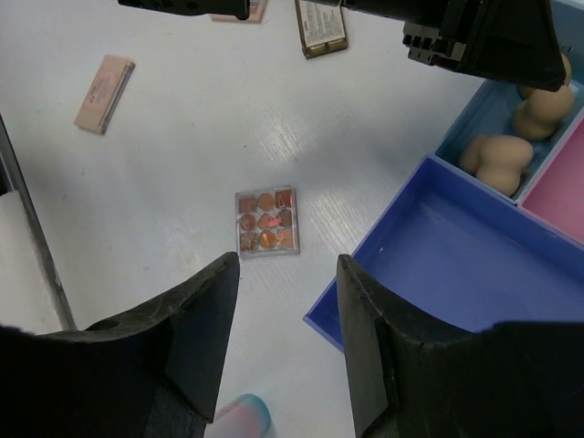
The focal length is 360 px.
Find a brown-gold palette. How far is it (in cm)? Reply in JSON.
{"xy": [266, 221], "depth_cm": 38.2}
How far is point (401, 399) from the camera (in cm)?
6.1
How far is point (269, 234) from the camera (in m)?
0.38
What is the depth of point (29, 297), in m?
0.43
